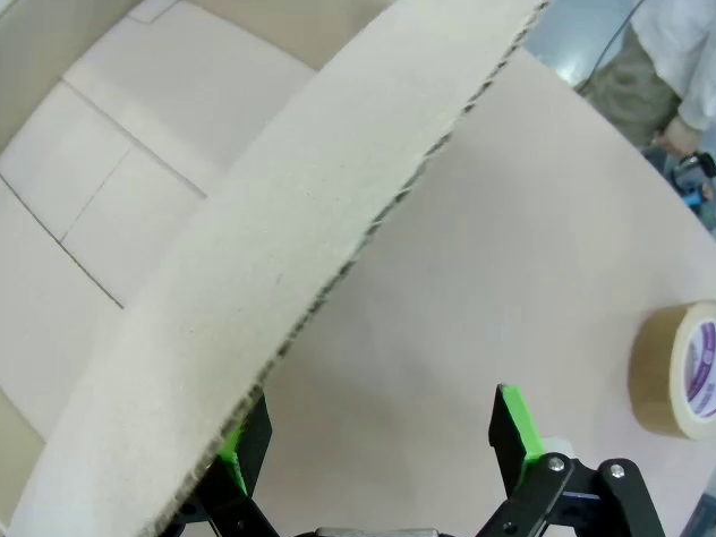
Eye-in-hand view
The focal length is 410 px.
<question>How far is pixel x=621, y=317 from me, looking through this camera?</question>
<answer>Approximately 10.9 in</answer>
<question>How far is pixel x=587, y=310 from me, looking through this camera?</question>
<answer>Approximately 10.8 in</answer>
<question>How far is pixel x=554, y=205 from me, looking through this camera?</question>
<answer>Approximately 11.3 in</answer>
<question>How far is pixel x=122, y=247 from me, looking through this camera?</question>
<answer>Approximately 9.7 in</answer>
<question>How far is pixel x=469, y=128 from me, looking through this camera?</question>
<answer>Approximately 11.4 in</answer>
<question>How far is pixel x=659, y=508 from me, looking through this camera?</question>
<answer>Approximately 9.9 in</answer>
